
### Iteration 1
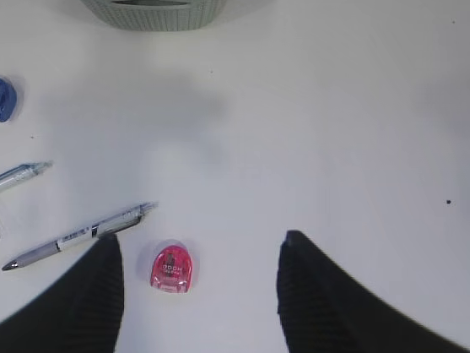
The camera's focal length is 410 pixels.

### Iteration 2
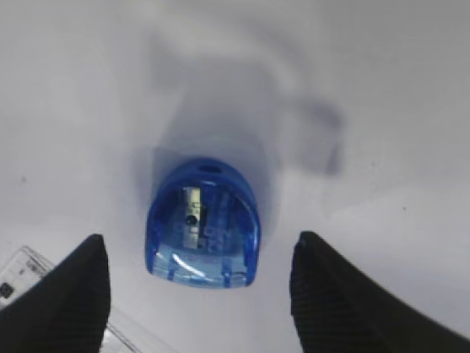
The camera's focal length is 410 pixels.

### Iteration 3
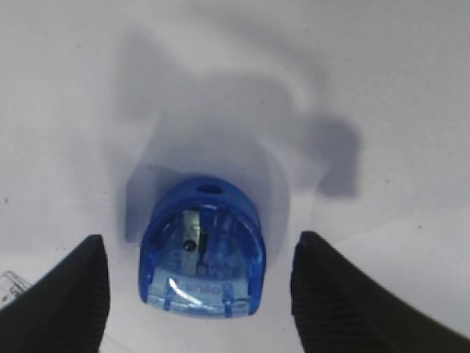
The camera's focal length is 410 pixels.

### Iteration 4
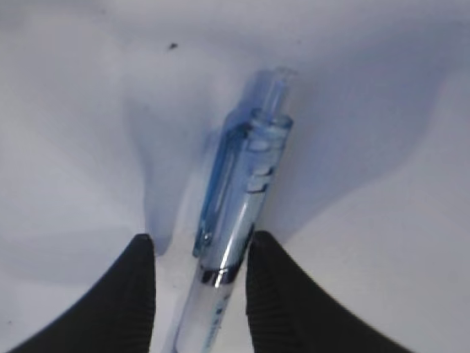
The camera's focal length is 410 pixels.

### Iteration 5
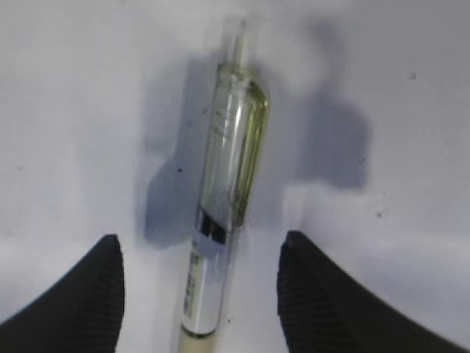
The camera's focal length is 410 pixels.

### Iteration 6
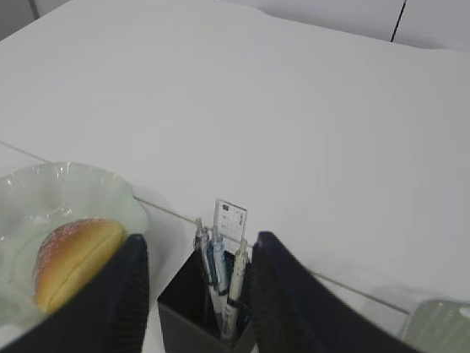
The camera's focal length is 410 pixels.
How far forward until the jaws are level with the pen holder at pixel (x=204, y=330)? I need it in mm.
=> 140 millimeters.
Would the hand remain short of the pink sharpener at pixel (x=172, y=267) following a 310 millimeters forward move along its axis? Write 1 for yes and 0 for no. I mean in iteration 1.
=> 0
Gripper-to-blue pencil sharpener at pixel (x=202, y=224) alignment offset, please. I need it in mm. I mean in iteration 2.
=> 2 millimeters right, then 0 millimeters up.
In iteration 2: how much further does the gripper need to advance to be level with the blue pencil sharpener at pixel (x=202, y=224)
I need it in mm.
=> 10 millimeters.
